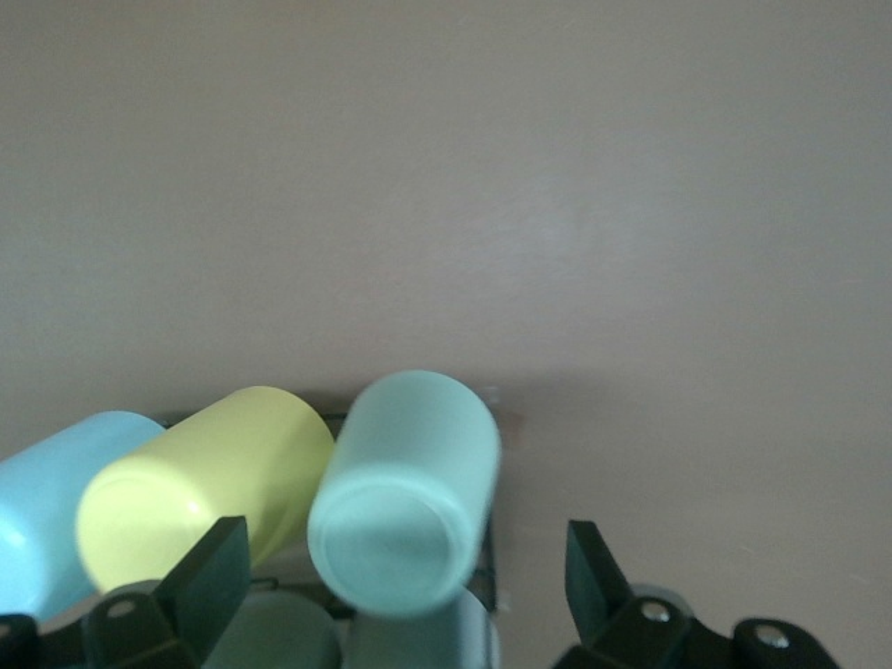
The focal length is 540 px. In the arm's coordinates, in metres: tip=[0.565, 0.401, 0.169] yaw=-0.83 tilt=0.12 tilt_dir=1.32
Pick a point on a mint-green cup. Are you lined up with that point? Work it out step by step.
Mint-green cup: pixel (406, 494)
Where the gripper would land: (418, 517)
Offset right in the image: about -0.005 m
Offset up in the image: about 0.008 m
Image right, in the arm's axes = (cos(yaw), sin(yaw)) = (cos(-0.83), sin(-0.83)) = (0.675, -0.738)
Image up, in the arm's axes = (-sin(yaw), cos(yaw)) = (0.738, 0.675)
Move = offset right * image right + offset up * image up = -0.005 * (0.675, -0.738) + 0.008 * (0.738, 0.675) = (0.003, 0.009) m
New position = tip + move = (0.565, 0.401) + (0.003, 0.009) = (0.568, 0.410) m
Distance to move = sqrt(0.003^2 + 0.009^2) = 0.009 m
Lined up (within 0.02 m)? 0.009 < 0.02, so yes
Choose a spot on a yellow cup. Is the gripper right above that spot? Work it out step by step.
Yellow cup: pixel (202, 488)
Where the gripper would land: (418, 517)
Offset right in the image: about -0.075 m
Offset up in the image: about 0.008 m
Image right, in the arm's axes = (cos(yaw), sin(yaw)) = (cos(-0.83), sin(-0.83)) = (0.675, -0.738)
Image up, in the arm's axes = (-sin(yaw), cos(yaw)) = (0.738, 0.675)
Move = offset right * image right + offset up * image up = -0.075 * (0.675, -0.738) + 0.008 * (0.738, 0.675) = (-0.045, 0.061) m
New position = tip + move = (0.565, 0.401) + (-0.045, 0.061) = (0.520, 0.462) m
Distance to move = sqrt((-0.045)^2 + 0.061^2) = 0.076 m
Lined up (within 0.02 m)? 0.076 >= 0.02, so no
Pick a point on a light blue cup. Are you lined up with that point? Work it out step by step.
Light blue cup: pixel (56, 488)
Where the gripper would land: (418, 517)
Offset right in the image: about -0.140 m
Offset up in the image: about 0.003 m
Image right, in the arm's axes = (cos(yaw), sin(yaw)) = (cos(-0.83), sin(-0.83)) = (0.675, -0.738)
Image up, in the arm's axes = (-sin(yaw), cos(yaw)) = (0.738, 0.675)
Move = offset right * image right + offset up * image up = -0.140 * (0.675, -0.738) + 0.003 * (0.738, 0.675) = (-0.092, 0.105) m
New position = tip + move = (0.565, 0.401) + (-0.092, 0.105) = (0.473, 0.506) m
Distance to move = sqrt((-0.092)^2 + 0.105^2) = 0.140 m
Lined up (within 0.02 m)? 0.140 >= 0.02, so no
